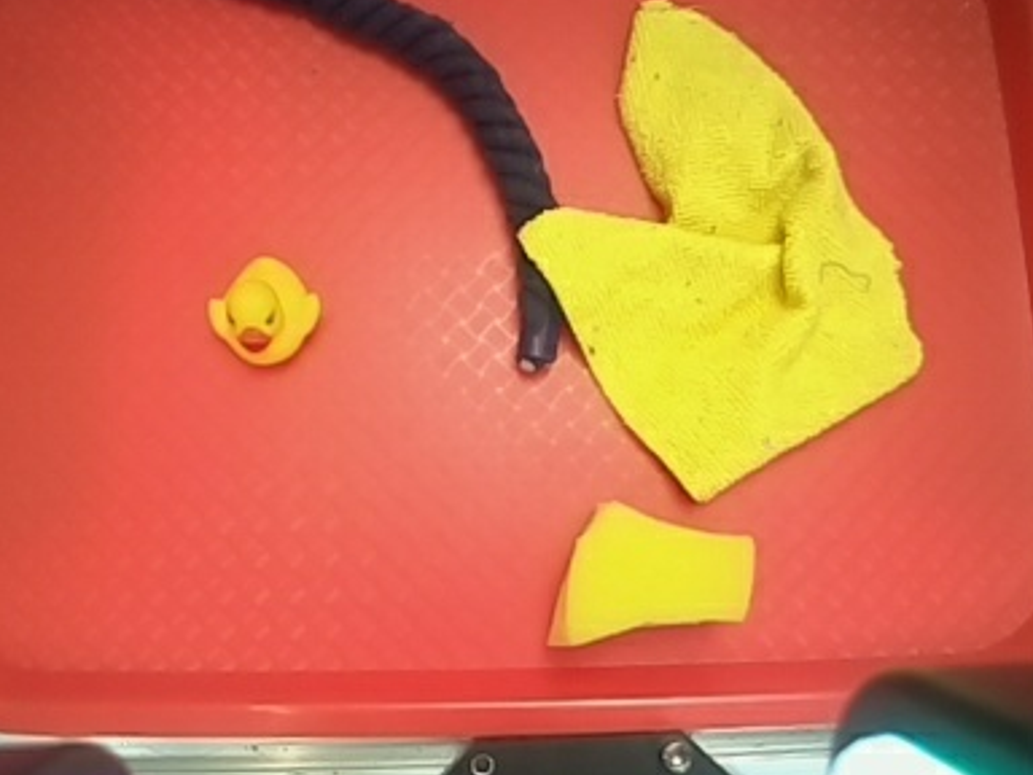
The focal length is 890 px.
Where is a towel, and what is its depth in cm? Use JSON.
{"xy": [751, 256], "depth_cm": 29.0}
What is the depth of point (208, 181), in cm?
30.8
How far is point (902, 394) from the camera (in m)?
0.303
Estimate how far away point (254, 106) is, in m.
0.312
